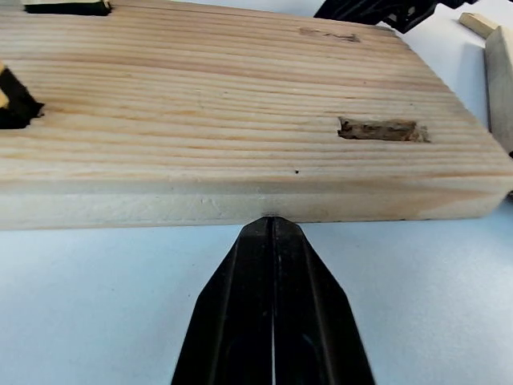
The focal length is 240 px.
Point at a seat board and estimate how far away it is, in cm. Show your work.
Position in the image: (241, 120)
Endpoints: (44, 115), (462, 105)
Size in the image = √((462 - 44)² + (115 - 105)²) = 418 px
Physical size ≈ 17.8 cm
Depth = focal length × physical size / size in the image = 240 × 17.8 / 418 = 10.2 cm
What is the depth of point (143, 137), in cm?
8.4
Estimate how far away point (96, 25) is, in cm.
12.2
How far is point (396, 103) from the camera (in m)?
0.12
